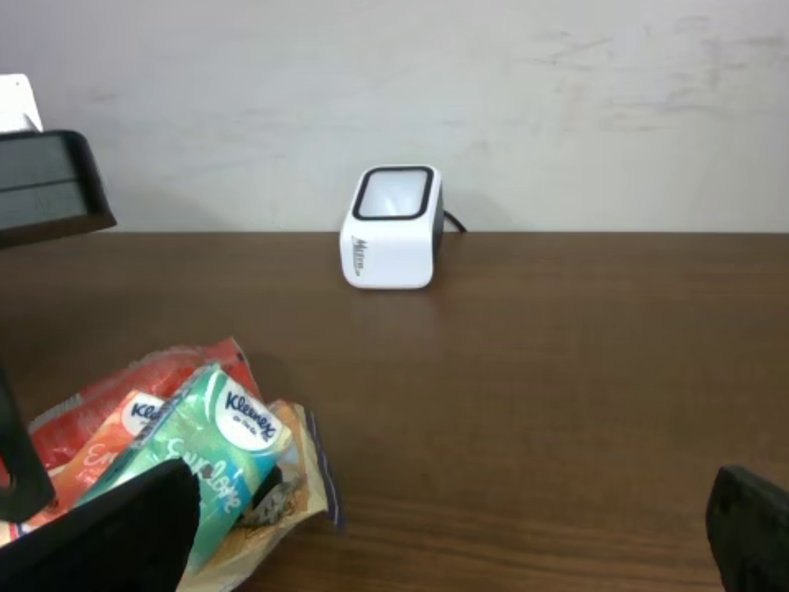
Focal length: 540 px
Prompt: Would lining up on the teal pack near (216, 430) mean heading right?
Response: No

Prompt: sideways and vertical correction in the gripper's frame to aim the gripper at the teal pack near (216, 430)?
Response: 104 millimeters left, then 81 millimeters down

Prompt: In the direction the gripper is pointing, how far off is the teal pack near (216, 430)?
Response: Approximately 116 millimeters

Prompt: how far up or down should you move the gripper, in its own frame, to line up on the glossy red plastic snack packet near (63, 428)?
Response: 130 millimeters down

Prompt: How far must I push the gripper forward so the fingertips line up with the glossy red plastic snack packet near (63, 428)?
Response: Approximately 177 millimeters

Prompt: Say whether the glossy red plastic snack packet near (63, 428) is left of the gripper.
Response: Yes

